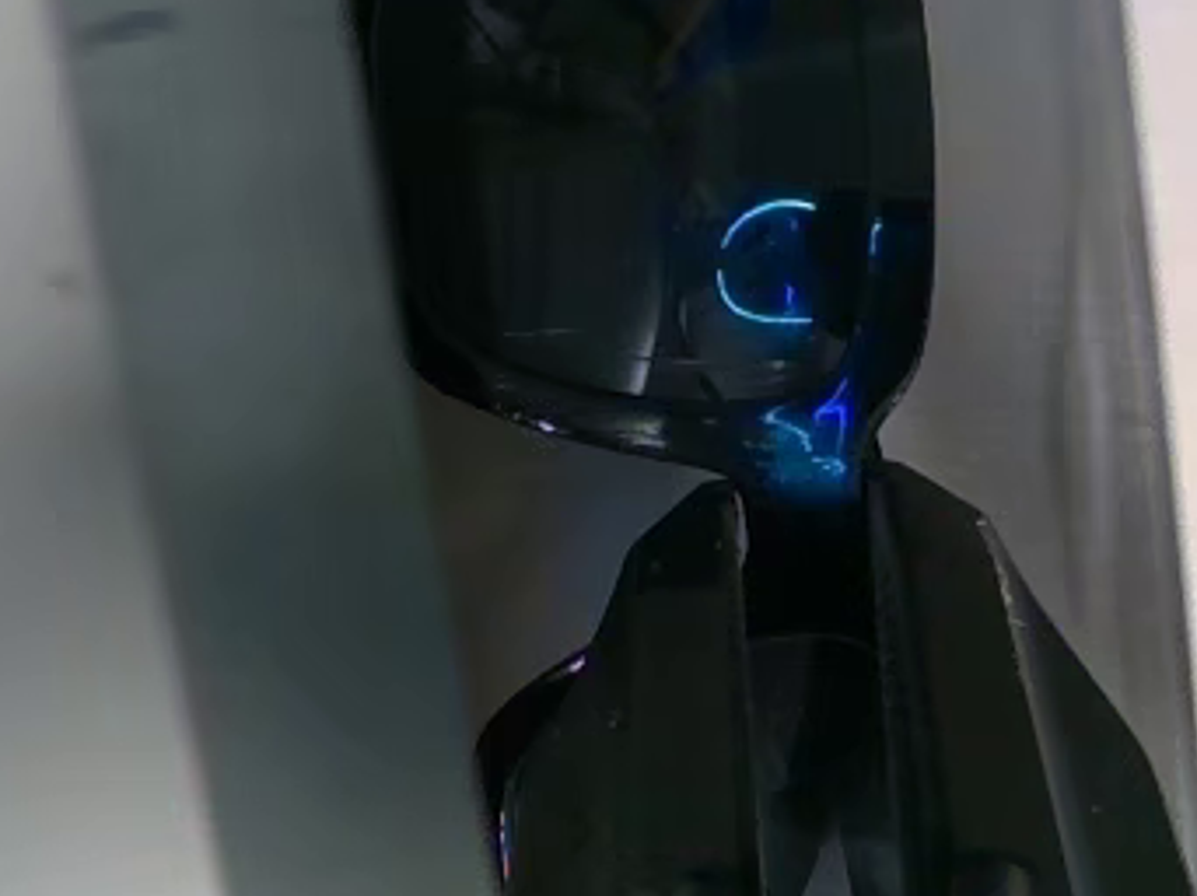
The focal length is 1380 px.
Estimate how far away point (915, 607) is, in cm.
10.5
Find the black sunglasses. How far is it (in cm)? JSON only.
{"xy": [659, 145], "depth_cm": 12.2}
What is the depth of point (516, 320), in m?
0.126
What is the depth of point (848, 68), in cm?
12.0
